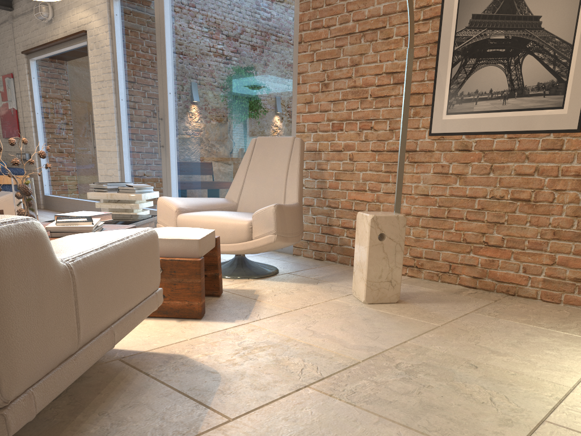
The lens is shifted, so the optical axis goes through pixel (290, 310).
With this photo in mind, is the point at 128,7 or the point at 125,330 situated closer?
the point at 125,330

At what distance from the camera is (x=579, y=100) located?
2712 mm

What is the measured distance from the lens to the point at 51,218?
268 inches

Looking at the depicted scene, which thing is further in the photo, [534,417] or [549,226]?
[549,226]

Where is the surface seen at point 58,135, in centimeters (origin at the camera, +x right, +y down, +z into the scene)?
(-344, -259, 735)

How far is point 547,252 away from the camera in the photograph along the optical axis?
2987 mm

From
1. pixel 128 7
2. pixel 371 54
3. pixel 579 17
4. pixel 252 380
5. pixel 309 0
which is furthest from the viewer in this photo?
pixel 128 7

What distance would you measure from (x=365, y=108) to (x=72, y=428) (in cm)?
309

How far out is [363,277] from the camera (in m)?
2.89

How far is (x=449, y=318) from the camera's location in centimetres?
266

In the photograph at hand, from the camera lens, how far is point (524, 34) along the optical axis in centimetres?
284

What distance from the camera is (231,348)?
215 cm

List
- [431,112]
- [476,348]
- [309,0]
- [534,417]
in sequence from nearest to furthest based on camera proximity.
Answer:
[534,417], [476,348], [431,112], [309,0]

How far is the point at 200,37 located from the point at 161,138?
1151 mm

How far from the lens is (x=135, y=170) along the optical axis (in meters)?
6.09

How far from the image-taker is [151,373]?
1.87m

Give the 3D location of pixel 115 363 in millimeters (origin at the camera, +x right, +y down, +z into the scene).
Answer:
(-692, 211, 1955)

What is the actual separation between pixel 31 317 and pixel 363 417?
39.3 inches

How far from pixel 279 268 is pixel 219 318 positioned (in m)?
1.38

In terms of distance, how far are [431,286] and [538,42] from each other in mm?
1538

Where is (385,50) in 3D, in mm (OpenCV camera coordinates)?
(664, -1815, 3455)

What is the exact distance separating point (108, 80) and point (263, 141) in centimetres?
316

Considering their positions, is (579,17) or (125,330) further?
(579,17)
